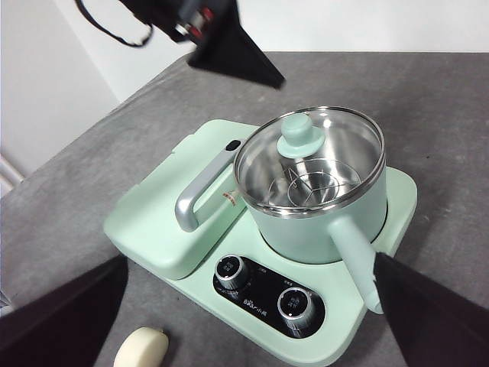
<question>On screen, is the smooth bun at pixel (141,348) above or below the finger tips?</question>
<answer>below</answer>
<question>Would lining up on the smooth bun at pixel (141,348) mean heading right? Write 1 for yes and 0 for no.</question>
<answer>0</answer>
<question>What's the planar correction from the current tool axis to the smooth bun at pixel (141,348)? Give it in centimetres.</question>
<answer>11.9 to the left and 23.2 down</answer>
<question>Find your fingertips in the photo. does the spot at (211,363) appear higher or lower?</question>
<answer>lower</answer>
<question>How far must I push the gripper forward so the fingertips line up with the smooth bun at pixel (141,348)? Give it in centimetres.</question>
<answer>18.2</answer>
